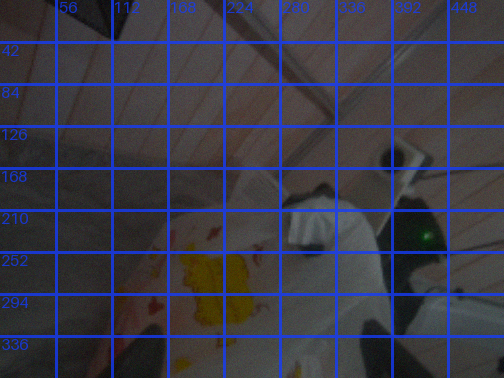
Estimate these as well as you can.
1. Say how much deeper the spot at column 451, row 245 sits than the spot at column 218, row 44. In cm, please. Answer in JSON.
{"estimate_cm": 14.4}
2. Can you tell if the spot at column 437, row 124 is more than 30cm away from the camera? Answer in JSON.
{"estimate": true}
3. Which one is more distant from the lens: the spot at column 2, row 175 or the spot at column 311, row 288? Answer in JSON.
{"estimate": "spot at column 2, row 175"}
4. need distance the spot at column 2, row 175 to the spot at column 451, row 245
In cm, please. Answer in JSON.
{"estimate_cm": 98.7}
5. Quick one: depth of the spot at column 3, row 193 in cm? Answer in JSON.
{"estimate_cm": 34.3}
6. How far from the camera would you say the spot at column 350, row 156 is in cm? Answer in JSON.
{"estimate_cm": 82.9}
